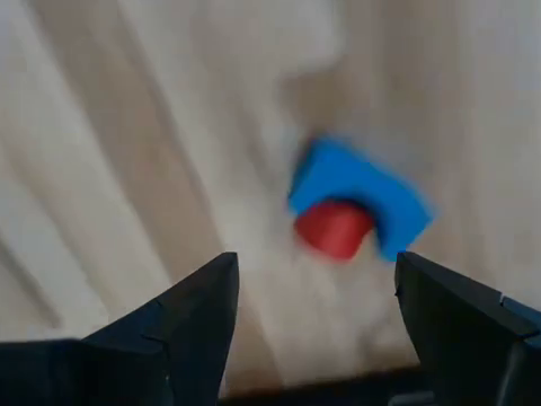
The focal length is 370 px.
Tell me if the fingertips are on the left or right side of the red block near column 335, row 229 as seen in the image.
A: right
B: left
B
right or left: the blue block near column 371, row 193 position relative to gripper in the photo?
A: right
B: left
A
